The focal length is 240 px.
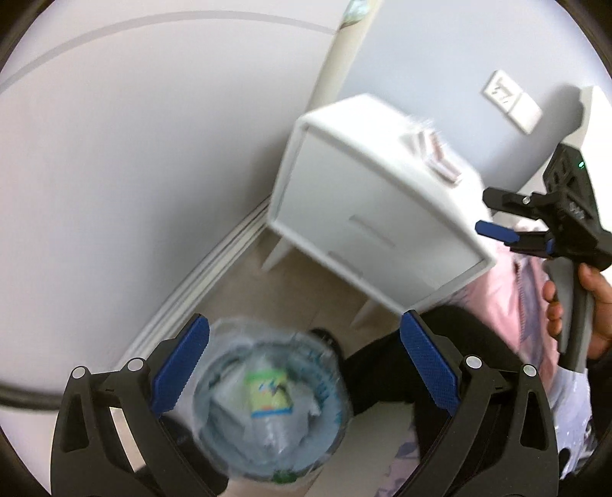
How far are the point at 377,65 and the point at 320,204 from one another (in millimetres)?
437

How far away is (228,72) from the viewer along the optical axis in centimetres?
24.7

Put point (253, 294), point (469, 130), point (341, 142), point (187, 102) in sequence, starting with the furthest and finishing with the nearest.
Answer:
point (253, 294)
point (469, 130)
point (341, 142)
point (187, 102)

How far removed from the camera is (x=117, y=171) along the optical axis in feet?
0.636

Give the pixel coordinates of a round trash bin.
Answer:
(205, 417)

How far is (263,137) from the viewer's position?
474 millimetres

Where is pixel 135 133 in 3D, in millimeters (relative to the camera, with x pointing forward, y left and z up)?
(187, 186, 128)

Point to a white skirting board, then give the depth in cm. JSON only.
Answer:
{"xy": [214, 275], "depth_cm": 61.4}

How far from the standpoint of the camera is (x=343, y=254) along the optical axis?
1.475 ft

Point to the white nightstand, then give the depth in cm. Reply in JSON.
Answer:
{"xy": [355, 214], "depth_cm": 37.3}

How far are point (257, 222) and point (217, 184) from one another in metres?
0.316

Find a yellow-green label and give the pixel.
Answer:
(270, 394)

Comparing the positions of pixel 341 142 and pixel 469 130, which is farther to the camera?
pixel 469 130

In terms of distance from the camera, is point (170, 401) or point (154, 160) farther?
point (154, 160)

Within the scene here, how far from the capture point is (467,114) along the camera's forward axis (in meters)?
0.422

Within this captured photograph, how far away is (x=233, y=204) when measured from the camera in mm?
551

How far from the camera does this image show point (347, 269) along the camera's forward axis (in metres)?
0.474

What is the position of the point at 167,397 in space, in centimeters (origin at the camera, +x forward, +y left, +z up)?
(6.0, 4.8, -5.3)

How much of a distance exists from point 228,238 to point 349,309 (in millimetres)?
457

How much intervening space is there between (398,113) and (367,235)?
392 millimetres

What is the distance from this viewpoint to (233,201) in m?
0.546
